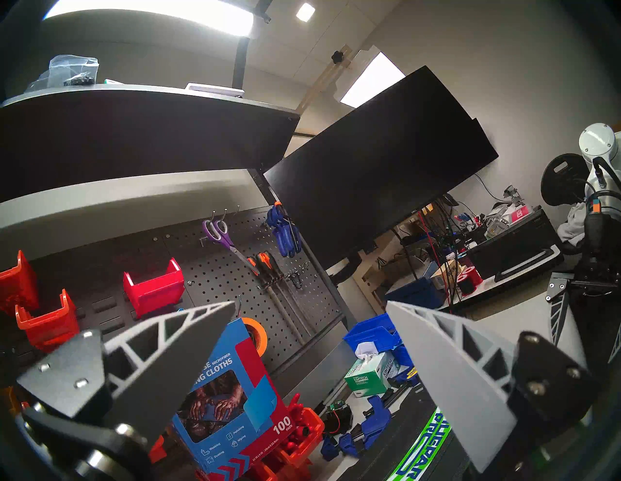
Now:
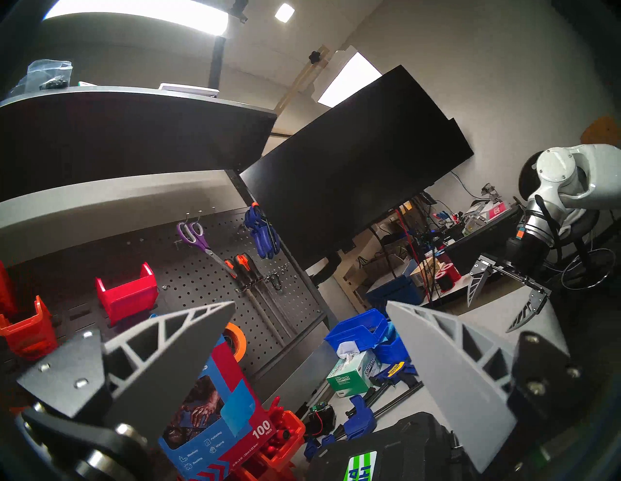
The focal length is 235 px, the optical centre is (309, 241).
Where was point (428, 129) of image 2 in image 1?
[453, 131]
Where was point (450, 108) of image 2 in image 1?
[472, 109]
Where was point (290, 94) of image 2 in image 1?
[311, 93]
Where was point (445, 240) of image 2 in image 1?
[466, 242]
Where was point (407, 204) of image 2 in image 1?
[429, 205]
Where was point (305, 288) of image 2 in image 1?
[324, 288]
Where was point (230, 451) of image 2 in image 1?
[251, 445]
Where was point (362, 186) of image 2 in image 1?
[385, 187]
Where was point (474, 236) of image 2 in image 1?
[496, 240]
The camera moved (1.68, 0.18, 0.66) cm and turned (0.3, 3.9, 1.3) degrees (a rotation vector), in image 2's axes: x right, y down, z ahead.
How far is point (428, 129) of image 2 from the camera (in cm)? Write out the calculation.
In image 1: (453, 131)
Lens distortion: too large to triangulate
Depth ≈ 64.4 cm
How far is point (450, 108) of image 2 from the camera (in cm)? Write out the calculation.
In image 1: (472, 109)
Lens distortion: too large to triangulate
Depth ≈ 192.0 cm
